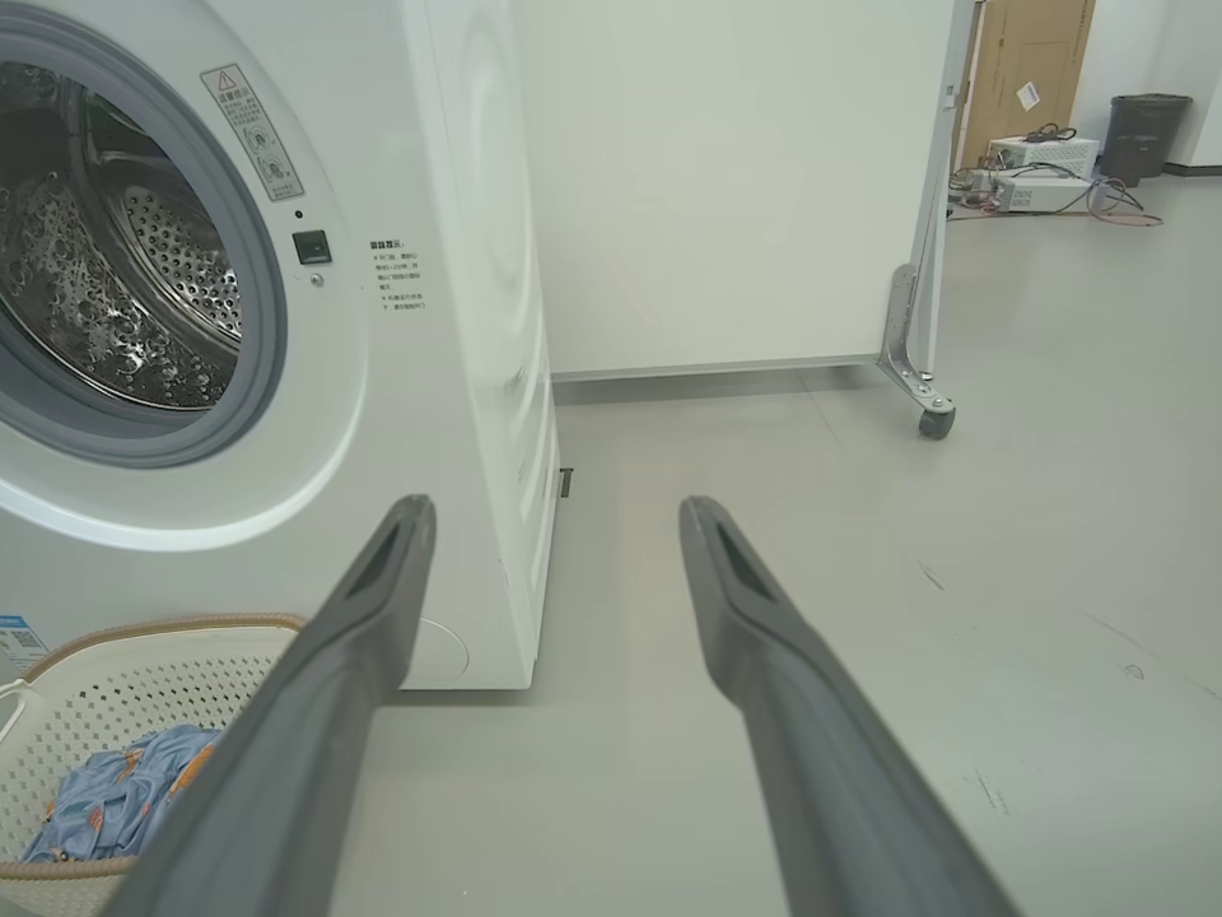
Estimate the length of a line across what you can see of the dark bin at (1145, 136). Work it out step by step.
Actual size ~ 24.1 cm
Opposite edges: (1108, 120), (1170, 148)
Size in pixels = sqrt((1170 - 1108)**2 + (148 - 120)**2) = 68 px
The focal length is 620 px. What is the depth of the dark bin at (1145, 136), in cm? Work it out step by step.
Distance from the camera = focal length * actual size / size in pixels = 620 * 24.1 / 68 = 219.7 cm
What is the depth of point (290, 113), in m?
0.37
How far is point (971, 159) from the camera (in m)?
2.51
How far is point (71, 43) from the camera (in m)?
0.36
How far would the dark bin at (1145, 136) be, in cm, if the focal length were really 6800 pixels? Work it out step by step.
Distance from the camera = focal length * actual size / size in pixels = 6800 * 24.1 / 68 = 2410.0 cm
